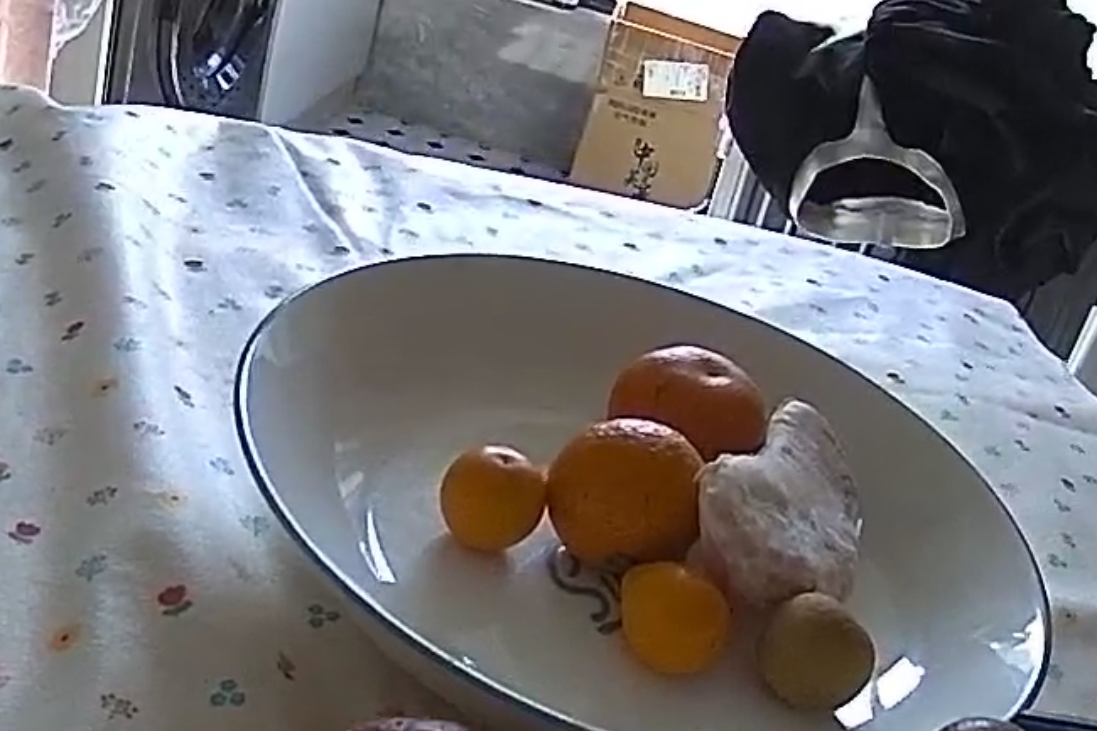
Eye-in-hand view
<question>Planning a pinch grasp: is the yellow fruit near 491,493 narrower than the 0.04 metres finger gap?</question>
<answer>yes</answer>
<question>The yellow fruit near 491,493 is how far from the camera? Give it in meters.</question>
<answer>about 0.297 metres</answer>
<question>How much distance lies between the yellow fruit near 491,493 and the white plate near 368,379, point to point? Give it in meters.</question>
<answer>about 0.054 metres</answer>
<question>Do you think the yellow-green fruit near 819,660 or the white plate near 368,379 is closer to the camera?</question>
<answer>the yellow-green fruit</answer>
